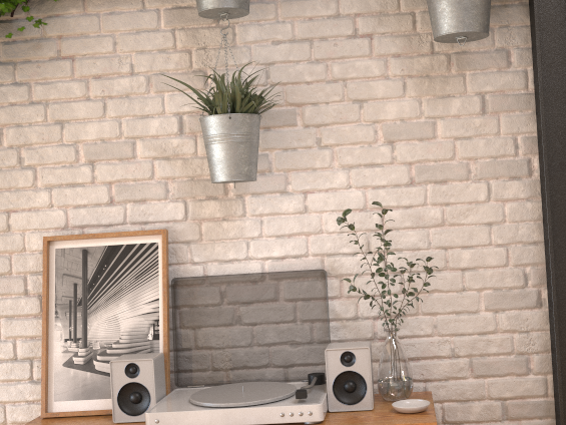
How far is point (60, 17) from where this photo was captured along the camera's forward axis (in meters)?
3.03

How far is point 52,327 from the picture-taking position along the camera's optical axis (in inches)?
116

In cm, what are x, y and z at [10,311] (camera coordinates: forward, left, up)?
(306, 91, -33)

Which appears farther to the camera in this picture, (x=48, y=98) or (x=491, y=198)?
(x=48, y=98)

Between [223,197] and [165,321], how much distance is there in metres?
0.44

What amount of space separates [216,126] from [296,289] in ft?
1.98

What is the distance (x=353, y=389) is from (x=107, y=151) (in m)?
1.14

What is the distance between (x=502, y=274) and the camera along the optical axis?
2.84 metres

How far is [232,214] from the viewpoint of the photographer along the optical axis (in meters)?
2.96

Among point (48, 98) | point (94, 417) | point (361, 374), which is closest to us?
point (361, 374)

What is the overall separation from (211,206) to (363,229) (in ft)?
1.66

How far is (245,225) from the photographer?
2954 millimetres

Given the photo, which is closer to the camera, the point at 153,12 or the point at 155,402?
the point at 155,402

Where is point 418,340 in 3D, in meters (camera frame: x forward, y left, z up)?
(2.88, -0.44, -0.42)

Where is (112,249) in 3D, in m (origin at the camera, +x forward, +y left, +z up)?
(2.97, 0.56, -0.12)

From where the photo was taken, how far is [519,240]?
2.84 meters

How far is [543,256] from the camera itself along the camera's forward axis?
2.82m

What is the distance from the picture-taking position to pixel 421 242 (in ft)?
9.44

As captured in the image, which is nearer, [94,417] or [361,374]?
[361,374]

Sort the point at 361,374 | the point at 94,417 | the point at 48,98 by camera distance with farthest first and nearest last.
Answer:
the point at 48,98
the point at 94,417
the point at 361,374

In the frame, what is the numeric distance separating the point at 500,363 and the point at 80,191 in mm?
1499

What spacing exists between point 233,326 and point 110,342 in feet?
1.30

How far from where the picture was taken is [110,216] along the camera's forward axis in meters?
3.01
